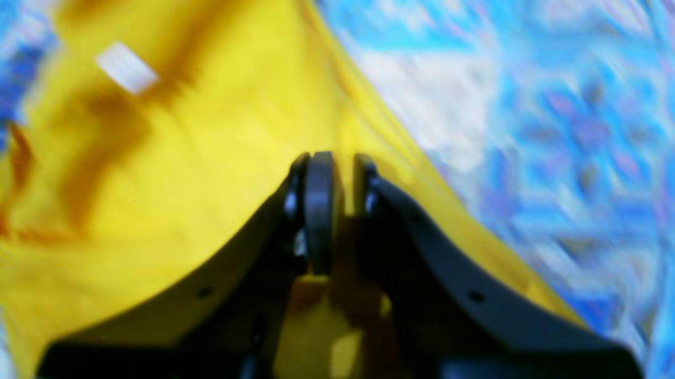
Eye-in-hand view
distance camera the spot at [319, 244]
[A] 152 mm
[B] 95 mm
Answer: [B] 95 mm
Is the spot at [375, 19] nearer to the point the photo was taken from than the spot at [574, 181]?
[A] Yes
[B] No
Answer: [B] No
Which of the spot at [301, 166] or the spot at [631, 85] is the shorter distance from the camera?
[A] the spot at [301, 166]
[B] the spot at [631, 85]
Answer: [A] the spot at [301, 166]
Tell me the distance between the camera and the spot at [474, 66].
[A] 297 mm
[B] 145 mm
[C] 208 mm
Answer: [B] 145 mm
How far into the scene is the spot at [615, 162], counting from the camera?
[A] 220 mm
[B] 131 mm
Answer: [B] 131 mm
